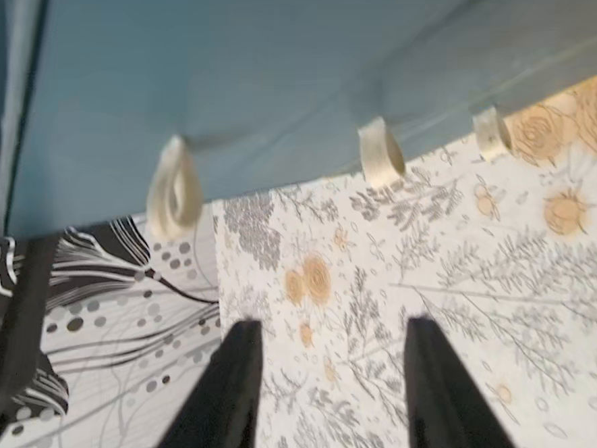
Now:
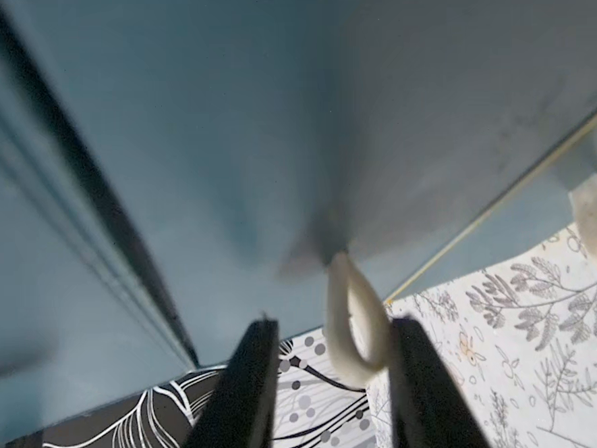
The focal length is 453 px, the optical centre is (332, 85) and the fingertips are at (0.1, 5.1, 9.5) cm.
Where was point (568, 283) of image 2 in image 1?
[435, 182]
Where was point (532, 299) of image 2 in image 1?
[405, 196]
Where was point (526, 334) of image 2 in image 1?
[395, 221]
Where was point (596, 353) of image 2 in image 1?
[444, 225]
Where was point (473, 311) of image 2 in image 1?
[352, 211]
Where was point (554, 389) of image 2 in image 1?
[408, 255]
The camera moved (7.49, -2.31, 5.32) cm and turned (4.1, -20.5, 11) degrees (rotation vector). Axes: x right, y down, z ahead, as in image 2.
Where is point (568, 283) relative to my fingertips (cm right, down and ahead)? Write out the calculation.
Match in image 1: (435, 182)
Lens distortion: small
Without the rotation = (435, 182) rotated by (-4.1, 20.5, -11) degrees = (658, 194)
Parallax in x = 658 - 568 = 90 px
Pixels from centre = 658 - 332 = 326 px
Depth = (focal length * move right - pixels from centre * move ahead) / parallax = (453 * 7.49 - 326 * 5.32) / 90 = (3392.97 - 1734.32) / 90 = 1658.65 / 90 = 18.4 cm
Right of the camera ≈ 9.6 cm
Down from the camera ≈ 7.5 cm
From the fingertips = (right, down, depth) - fingertips = (9.6, 7.5, 18.4) - (0.1, 5.1, 9.5) = (9.5, 2.4, 8.9) cm
Between the fingers? no
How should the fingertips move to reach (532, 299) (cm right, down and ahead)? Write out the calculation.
Match in image 1: (405, 196)
Lens distortion: small
Without the rotation = (405, 196) rotated by (-4.1, 20.5, -11) degrees = (621, 214)
Parallax in x = 621 - 532 = 89 px
Pixels from centre = 621 - 332 = 289 px
Depth = (focal length * move right - pixels from centre * move ahead) / parallax = (453 * 7.49 - 289 * 5.32) / 89 = (3392.97 - 1537.48) / 89 = 1855.49 / 89 = 20.8 cm
Right of the camera ≈ 9.2 cm
Down from the camera ≈ 9.2 cm
From the fingertips = (right, down, depth) - fingertips = (9.2, 9.2, 20.8) - (0.1, 5.1, 9.5) = (9.1, 4.1, 11.3) cm
Between the fingers? no
